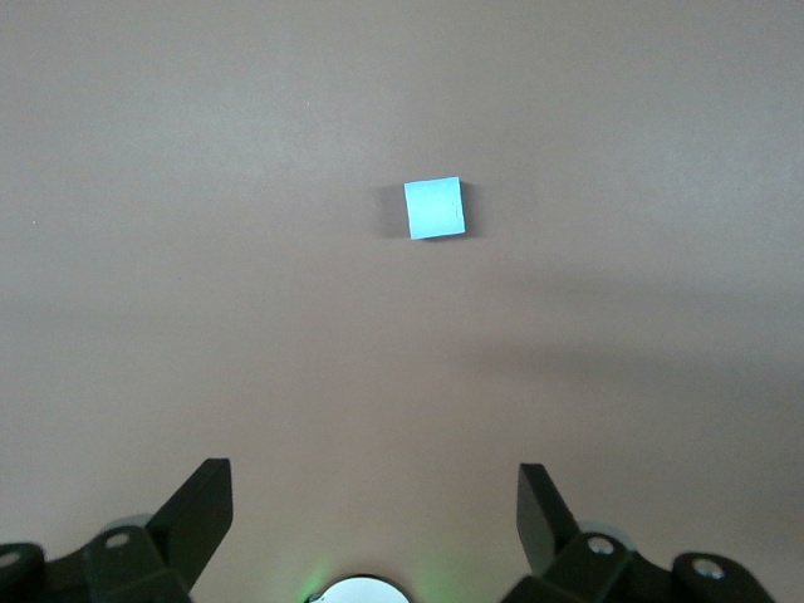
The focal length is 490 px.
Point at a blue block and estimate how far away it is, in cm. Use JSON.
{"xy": [434, 200], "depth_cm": 52.0}
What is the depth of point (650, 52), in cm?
53.8
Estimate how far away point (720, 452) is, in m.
0.617
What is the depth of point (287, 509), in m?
0.668
